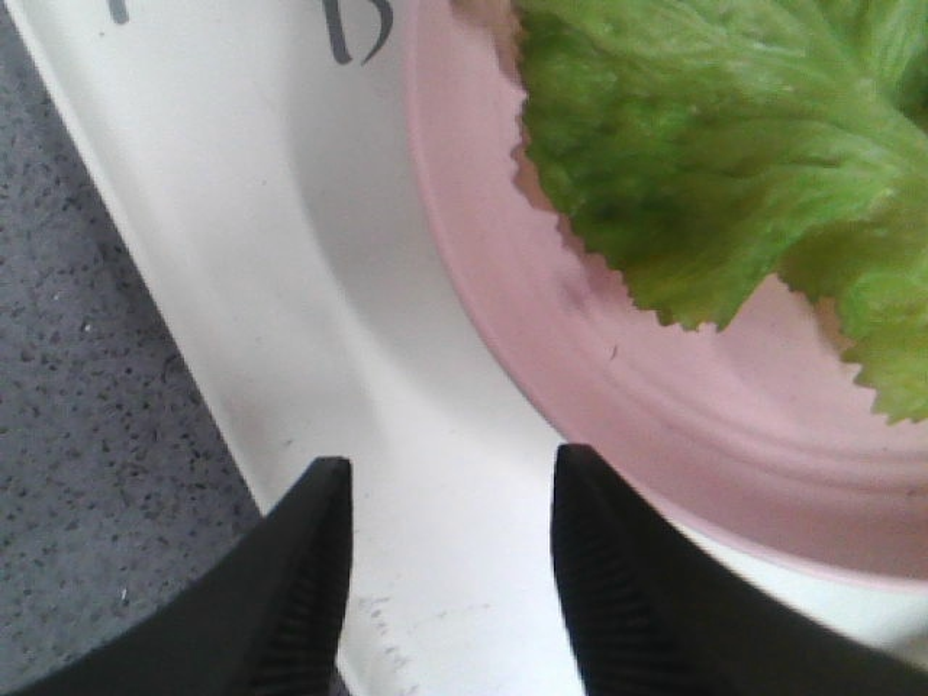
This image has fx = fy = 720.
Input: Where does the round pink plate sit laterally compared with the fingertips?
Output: right: 6.1 cm
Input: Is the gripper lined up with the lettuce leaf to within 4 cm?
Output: no
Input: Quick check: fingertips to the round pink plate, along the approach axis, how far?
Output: about 2.8 cm
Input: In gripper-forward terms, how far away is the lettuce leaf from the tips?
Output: about 3.7 cm
